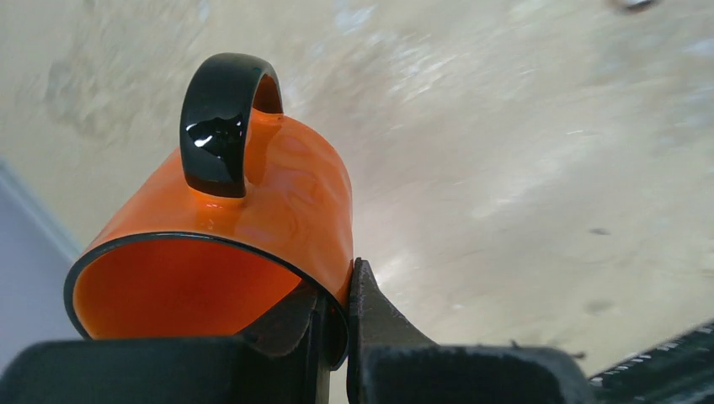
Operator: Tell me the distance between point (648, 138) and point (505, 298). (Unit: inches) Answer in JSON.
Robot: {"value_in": 7.3}
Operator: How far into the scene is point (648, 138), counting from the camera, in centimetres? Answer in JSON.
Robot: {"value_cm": 30.4}
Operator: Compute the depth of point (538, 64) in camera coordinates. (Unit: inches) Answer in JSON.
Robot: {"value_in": 11.5}
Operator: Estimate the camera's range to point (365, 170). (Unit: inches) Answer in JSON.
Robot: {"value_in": 12.8}
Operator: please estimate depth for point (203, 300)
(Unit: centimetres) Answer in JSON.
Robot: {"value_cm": 14.5}
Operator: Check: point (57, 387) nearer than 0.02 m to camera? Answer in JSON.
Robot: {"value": false}
